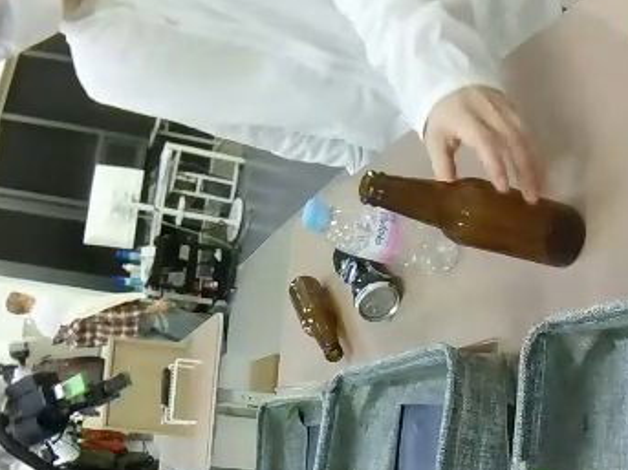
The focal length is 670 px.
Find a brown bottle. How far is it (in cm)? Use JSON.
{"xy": [480, 216], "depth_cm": 48.8}
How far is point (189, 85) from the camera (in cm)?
78.2
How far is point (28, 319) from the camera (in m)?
5.094
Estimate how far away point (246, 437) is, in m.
3.315
